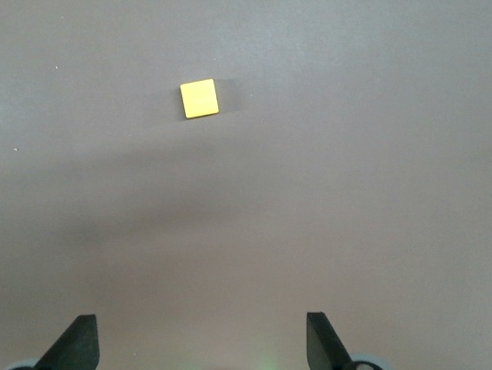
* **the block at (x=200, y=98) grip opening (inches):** 1.9
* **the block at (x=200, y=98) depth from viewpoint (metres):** 0.538
